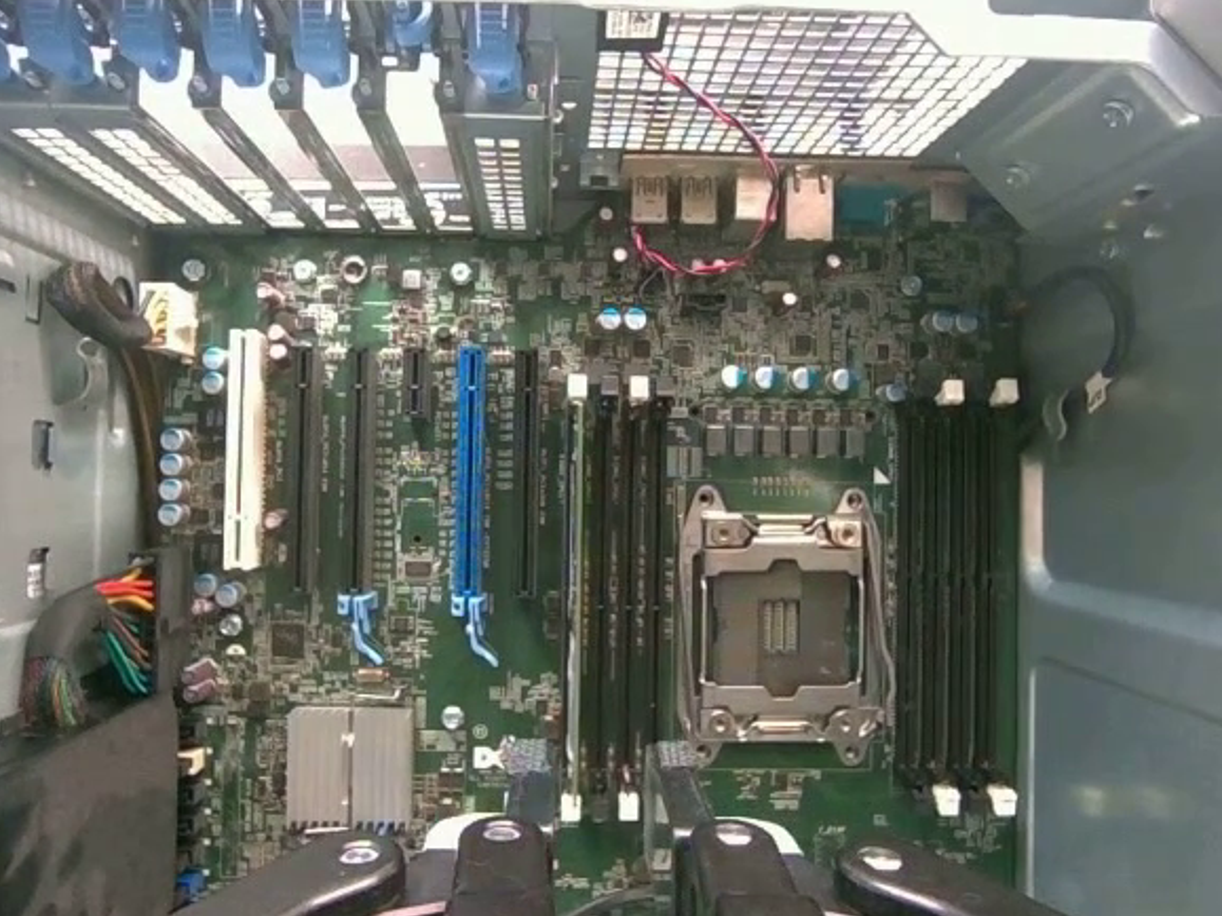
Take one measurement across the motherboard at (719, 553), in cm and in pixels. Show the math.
Real size ~ 30.3 cm
Endpoints: (201, 575), (1013, 542)
Apparent size = sqrt((1013 - 201)**2 + (575 - 542)**2) = 813 px
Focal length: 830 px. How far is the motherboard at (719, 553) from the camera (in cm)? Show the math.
Depth = focal length * real size / apparent size = 830 * 30.3 / 813 = 30.9 cm
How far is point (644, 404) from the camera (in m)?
0.305
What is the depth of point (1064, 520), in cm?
29.3
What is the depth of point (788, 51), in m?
0.210
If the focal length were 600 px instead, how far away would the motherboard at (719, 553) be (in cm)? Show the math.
Depth = focal length * real size / apparent size = 600 * 30.3 / 813 = 22.4 cm
